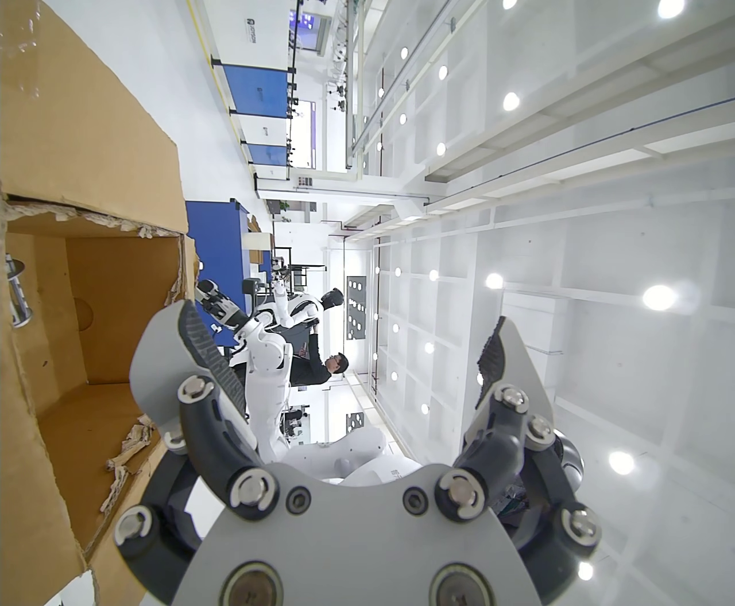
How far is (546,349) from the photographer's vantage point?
19.150 ft

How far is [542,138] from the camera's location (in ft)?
17.59

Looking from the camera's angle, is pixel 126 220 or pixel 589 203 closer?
pixel 126 220

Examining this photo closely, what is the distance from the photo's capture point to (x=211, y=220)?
43.47 inches

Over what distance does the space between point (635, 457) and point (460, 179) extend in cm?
714.6

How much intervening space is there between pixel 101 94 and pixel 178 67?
3.25 metres

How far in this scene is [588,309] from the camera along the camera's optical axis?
5273 millimetres

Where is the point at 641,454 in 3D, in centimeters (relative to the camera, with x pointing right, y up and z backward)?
(481.0, -244.3, -424.2)

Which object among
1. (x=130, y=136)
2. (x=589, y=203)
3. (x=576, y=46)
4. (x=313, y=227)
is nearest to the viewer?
(x=130, y=136)

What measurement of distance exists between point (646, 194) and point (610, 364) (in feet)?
9.91

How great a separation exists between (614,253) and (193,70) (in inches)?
270.30

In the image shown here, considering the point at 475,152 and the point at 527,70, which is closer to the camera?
the point at 527,70

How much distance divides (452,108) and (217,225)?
776.4cm

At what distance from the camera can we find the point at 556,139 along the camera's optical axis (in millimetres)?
5102

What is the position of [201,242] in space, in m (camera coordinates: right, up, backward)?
(-0.643, 0.278, -1.114)

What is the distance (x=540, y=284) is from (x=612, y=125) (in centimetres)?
314.6

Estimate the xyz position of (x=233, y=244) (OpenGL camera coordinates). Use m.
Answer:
(-0.520, 0.275, -1.147)

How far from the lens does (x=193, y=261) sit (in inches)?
17.34

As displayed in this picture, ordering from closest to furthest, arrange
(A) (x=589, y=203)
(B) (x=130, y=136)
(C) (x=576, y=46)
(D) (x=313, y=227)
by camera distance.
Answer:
(B) (x=130, y=136)
(C) (x=576, y=46)
(A) (x=589, y=203)
(D) (x=313, y=227)

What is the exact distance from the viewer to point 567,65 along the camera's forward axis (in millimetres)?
4111

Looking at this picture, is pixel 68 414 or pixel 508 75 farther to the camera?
pixel 508 75

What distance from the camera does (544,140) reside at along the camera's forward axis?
17.457 ft

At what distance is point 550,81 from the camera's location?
174.68 inches
